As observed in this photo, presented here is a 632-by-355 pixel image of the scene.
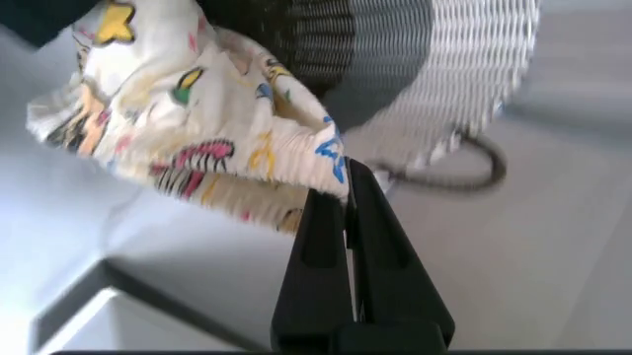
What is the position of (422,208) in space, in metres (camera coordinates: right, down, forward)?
(0.331, 0.094, 0.968)

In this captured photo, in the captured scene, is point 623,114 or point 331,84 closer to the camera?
point 331,84

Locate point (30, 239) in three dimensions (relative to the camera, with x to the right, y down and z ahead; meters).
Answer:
(-0.459, 0.100, 0.512)

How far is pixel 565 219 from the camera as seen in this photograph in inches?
30.81

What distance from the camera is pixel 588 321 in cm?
66.3

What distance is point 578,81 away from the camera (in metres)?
1.07

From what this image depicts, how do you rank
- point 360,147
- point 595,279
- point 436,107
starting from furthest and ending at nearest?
point 595,279, point 436,107, point 360,147

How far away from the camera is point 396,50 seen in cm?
53.4

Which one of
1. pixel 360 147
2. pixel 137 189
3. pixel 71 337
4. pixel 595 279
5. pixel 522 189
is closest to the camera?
pixel 360 147

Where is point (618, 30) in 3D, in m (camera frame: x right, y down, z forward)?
(0.859, -0.415, 0.886)

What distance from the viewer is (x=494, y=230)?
84.0 cm

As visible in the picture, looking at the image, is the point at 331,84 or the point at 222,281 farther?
the point at 222,281

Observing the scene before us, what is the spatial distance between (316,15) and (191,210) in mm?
463

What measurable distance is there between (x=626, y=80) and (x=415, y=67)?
0.94 m

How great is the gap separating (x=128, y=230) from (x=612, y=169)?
1.15 m

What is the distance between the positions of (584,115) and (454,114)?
1064mm

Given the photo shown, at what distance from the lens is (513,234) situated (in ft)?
2.67

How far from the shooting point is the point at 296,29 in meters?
0.62

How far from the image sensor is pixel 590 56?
99.0 cm

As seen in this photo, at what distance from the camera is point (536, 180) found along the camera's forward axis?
864mm

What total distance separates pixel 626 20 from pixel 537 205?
0.56 metres

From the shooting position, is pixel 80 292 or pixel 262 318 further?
pixel 262 318

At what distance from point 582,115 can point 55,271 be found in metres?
1.55
